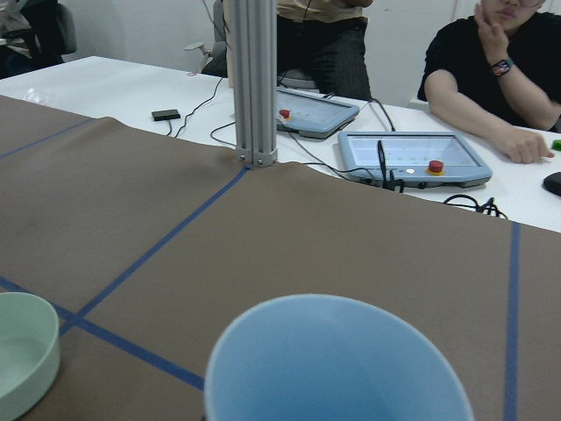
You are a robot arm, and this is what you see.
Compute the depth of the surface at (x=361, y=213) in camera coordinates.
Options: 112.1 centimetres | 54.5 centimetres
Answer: 54.5 centimetres
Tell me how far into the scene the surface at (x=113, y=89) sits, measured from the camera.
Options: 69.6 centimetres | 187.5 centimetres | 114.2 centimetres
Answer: 114.2 centimetres
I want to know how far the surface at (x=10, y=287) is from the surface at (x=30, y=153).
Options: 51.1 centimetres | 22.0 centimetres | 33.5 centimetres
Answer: 33.5 centimetres
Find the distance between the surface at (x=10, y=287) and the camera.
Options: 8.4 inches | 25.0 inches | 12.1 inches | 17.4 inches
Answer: 17.4 inches
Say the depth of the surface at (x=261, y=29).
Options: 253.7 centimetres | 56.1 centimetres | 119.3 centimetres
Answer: 56.1 centimetres
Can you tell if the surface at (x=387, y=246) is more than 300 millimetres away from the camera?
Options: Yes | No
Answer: Yes
